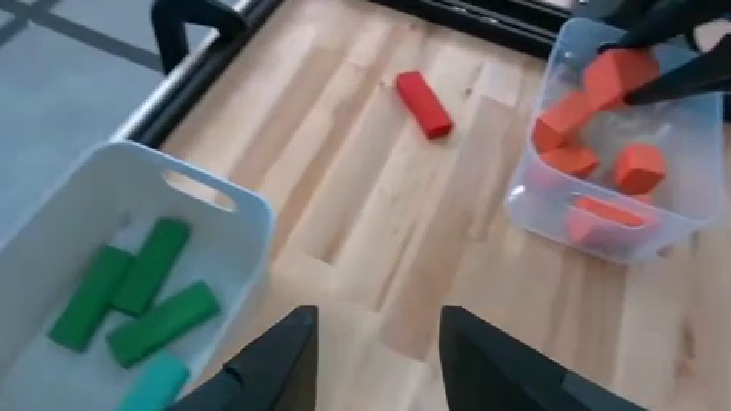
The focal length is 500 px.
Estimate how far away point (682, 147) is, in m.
0.43
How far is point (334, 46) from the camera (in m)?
0.52
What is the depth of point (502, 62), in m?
0.53
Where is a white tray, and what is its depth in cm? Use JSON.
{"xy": [231, 248], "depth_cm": 37.9}
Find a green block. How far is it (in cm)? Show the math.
Pixel: (139, 302)
Edges: (124, 312), (177, 219)
Apparent size = √((177 − 124)² + (312 − 219)²) = 107 px
Real size ≈ 8.0 cm
Distance = focal length × real size ÷ apparent size = 500 × 8.0 ÷ 107 = 37.4 cm
